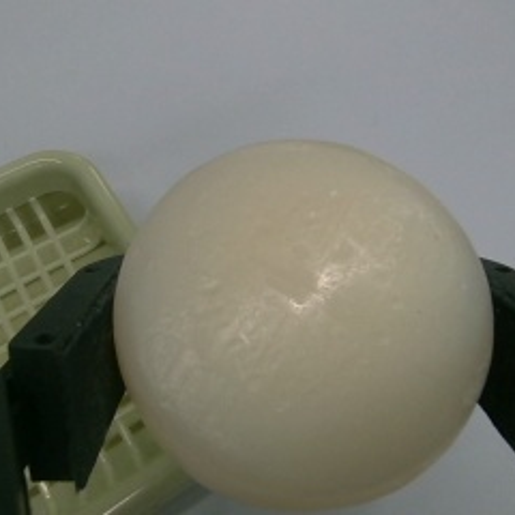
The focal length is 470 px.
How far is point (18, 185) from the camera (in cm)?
16.3
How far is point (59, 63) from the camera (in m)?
0.231
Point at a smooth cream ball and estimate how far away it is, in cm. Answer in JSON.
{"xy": [303, 316], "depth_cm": 6.7}
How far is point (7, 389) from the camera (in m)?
0.065
